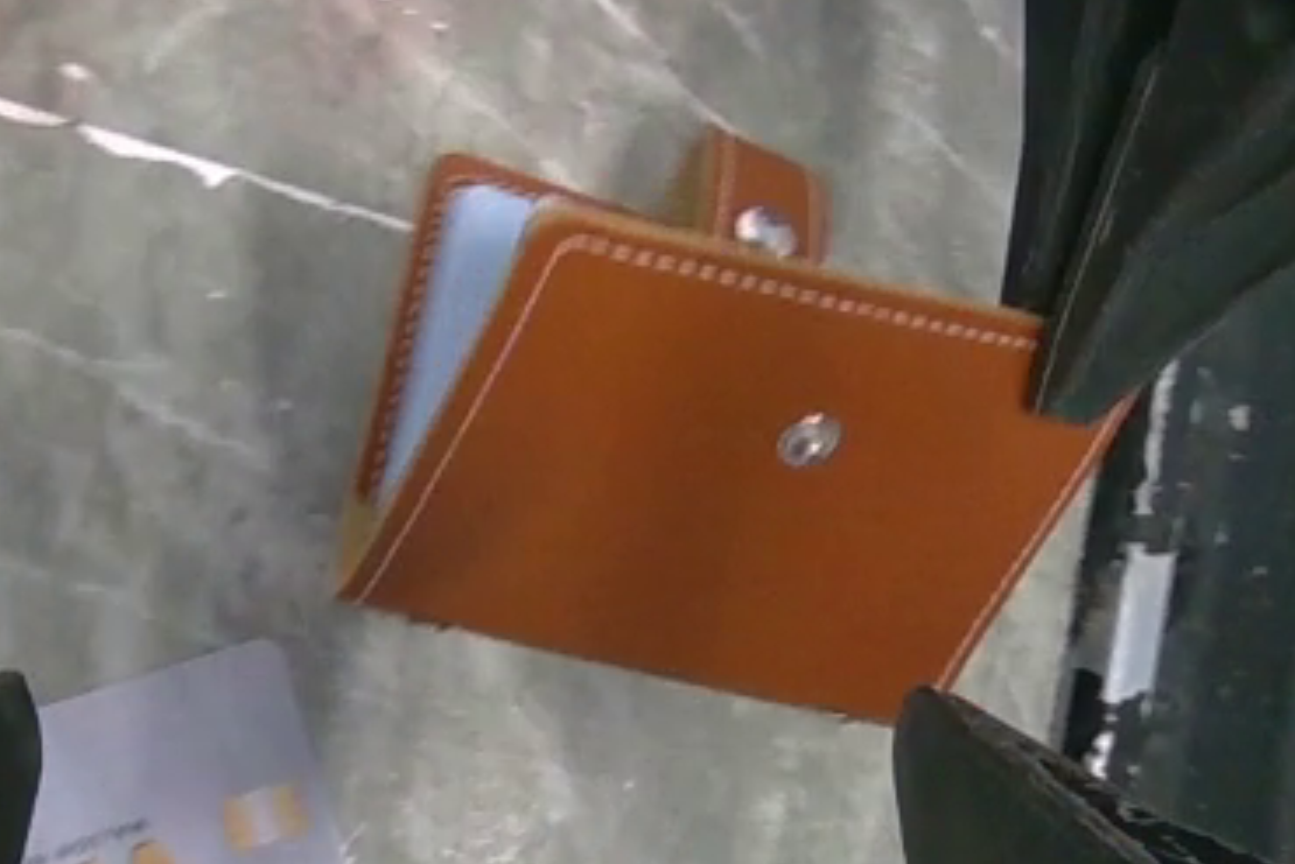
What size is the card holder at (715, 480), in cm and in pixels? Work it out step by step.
True span ≈ 10.4 cm
Edges: (393, 333), (1070, 497)
Span in pixels = √((1070 - 393)² + (497 - 333)²) = 697 px
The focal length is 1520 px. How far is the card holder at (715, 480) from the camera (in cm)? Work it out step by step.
Depth = focal length · true span / span in pixels = 1520 · 10.4 / 697 = 22.7 cm
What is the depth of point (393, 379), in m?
0.23
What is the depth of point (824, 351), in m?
0.20
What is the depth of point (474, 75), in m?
0.25
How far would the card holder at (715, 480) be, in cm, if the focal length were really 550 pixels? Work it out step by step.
Depth = focal length · true span / span in pixels = 550 · 10.4 / 697 = 8.2 cm
